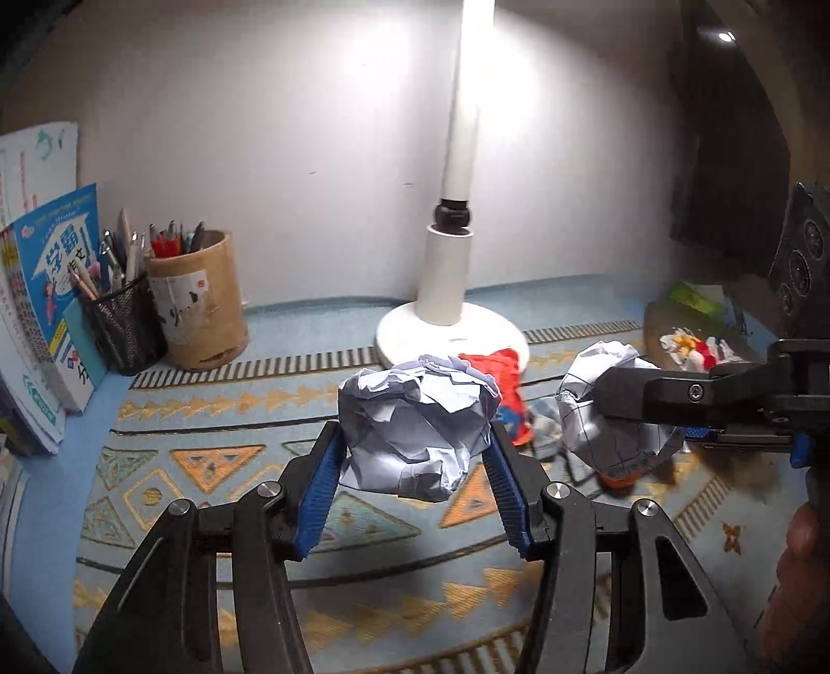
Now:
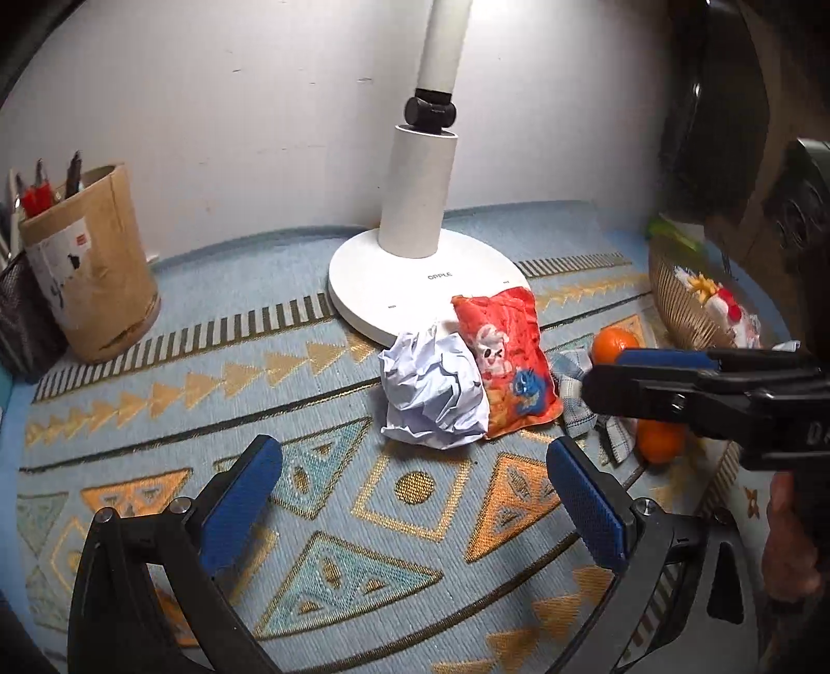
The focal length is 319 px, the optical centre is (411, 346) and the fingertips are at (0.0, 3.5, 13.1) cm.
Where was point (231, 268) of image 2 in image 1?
[305, 321]
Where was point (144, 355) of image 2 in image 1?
[235, 372]
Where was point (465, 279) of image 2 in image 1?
[476, 342]
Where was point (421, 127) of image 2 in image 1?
[445, 227]
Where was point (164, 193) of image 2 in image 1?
[258, 259]
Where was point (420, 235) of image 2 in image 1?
[447, 308]
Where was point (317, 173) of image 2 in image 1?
[373, 257]
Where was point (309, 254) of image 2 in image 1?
[365, 317]
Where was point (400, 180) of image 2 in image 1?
[431, 266]
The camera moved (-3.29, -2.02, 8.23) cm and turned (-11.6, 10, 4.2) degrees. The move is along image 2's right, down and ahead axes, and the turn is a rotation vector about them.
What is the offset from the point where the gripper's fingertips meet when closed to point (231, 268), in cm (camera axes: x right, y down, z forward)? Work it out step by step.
In image 1: (305, 321)
Lens distortion: too large to triangulate
Estimated depth ≈ 23.5 cm
Right of the camera ≈ -15.3 cm
Down from the camera ≈ -6.6 cm
From the fingertips = (right, down, depth) − fingertips = (-15.3, -6.6, 23.5) − (0.0, 3.5, 13.1) = (-15.3, -10.1, 10.4) cm
Between the fingers? no
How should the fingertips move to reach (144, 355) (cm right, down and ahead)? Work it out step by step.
In image 1: (235, 372)
Lens distortion: too large to triangulate
Estimated depth ≈ 16.3 cm
Right of the camera ≈ -18.4 cm
Down from the camera ≈ 0.6 cm
From the fingertips = (right, down, depth) − fingertips = (-18.4, 0.6, 16.3) − (0.0, 3.5, 13.1) = (-18.4, -2.9, 3.2) cm
Between the fingers? no
